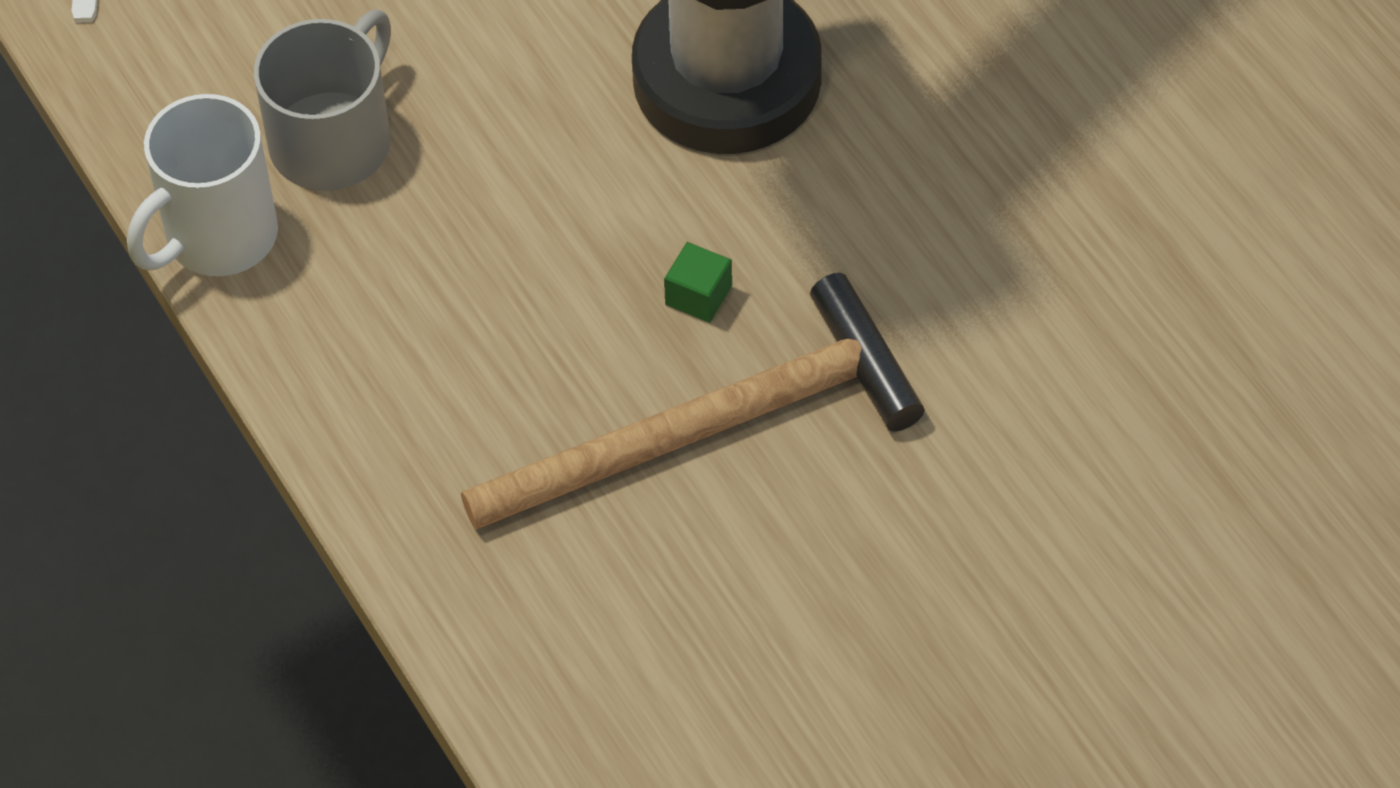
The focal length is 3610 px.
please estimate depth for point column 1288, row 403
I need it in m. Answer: 2.27 m.
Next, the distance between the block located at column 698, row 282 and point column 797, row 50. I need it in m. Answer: 0.19 m.
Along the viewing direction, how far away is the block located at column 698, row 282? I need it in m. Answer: 2.29 m.
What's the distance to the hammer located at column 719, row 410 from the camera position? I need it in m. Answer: 2.24 m.
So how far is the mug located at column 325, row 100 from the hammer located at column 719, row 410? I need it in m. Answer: 0.37 m.
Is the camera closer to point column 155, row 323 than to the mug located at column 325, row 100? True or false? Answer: False.
